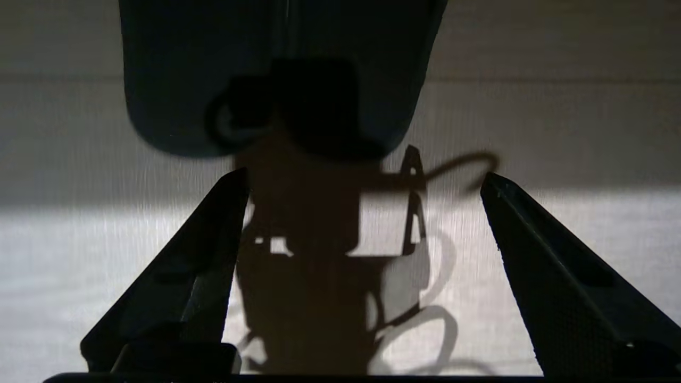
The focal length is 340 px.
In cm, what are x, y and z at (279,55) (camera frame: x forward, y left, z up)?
(18.9, 3.4, 7.5)

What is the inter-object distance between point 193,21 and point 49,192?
123 mm

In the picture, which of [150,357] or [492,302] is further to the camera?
[492,302]

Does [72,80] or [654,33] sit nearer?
[72,80]

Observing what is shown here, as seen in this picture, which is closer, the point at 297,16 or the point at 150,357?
the point at 150,357

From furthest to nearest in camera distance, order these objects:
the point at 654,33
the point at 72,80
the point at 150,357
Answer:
the point at 654,33 → the point at 72,80 → the point at 150,357

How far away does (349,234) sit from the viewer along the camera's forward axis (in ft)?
0.701

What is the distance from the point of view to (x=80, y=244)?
7.60 inches

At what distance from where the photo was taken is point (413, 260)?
0.221 m

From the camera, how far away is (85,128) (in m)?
0.186

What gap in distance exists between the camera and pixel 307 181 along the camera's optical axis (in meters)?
0.206

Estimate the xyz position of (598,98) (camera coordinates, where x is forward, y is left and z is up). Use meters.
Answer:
(0.223, -0.170, 0.062)

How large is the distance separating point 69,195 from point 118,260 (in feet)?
0.147

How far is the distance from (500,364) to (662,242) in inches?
5.80

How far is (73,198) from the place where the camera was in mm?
189

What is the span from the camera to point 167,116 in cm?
18.9

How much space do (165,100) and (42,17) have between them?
0.071 metres

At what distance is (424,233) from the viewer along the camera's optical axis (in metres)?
0.220

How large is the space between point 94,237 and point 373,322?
0.572 ft

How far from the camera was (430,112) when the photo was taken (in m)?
0.209

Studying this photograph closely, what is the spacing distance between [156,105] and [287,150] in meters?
0.075

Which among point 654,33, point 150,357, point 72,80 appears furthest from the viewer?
point 654,33

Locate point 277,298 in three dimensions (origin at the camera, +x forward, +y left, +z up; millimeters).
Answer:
(214, 39, -66)
